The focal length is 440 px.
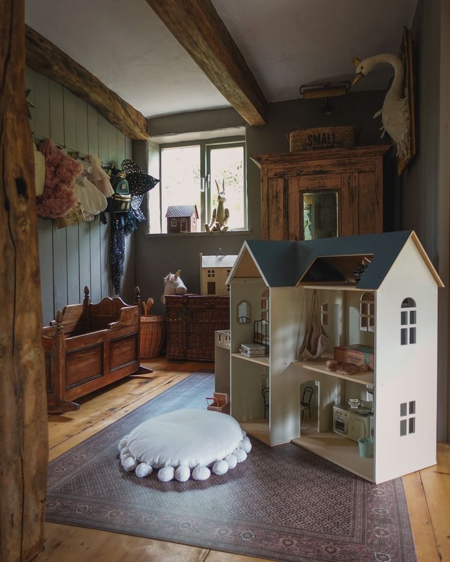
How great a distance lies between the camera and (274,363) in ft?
8.44

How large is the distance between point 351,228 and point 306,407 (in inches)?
61.8

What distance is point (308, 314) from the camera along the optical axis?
8.88ft

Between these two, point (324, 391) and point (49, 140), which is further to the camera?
point (49, 140)

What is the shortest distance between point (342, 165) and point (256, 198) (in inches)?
54.1

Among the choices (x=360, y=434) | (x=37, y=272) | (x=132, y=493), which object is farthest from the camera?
(x=360, y=434)

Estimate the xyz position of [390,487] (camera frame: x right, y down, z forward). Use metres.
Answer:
(0.78, 0.97, 2.08)

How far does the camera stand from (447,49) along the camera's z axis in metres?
2.50

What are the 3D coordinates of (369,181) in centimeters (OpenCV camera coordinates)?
(122, -84, 372)

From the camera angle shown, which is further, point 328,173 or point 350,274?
point 328,173

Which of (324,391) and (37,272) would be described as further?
(324,391)

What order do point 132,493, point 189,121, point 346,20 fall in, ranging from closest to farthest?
1. point 132,493
2. point 346,20
3. point 189,121

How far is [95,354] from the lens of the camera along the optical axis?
143 inches

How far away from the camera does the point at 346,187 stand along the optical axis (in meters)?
3.75

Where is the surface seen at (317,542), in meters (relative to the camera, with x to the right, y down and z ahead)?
(0.35, 0.99, 1.66)

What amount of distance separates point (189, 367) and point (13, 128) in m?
3.49

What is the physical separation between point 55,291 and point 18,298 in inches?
105

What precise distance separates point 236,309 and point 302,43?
2260 millimetres

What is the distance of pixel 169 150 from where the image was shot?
18.2 feet

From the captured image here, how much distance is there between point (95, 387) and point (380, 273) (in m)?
2.50

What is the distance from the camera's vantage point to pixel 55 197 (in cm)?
359

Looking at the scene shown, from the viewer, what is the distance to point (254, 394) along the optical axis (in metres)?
2.98

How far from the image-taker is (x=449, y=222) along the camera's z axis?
2523 mm
